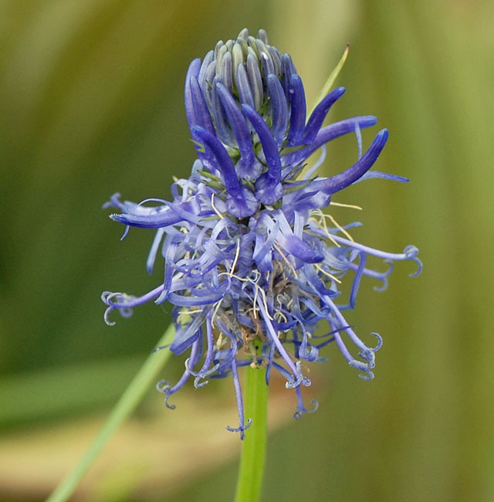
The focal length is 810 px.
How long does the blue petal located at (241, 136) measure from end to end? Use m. 0.011 meters
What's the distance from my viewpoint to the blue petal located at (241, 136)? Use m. 0.089 meters
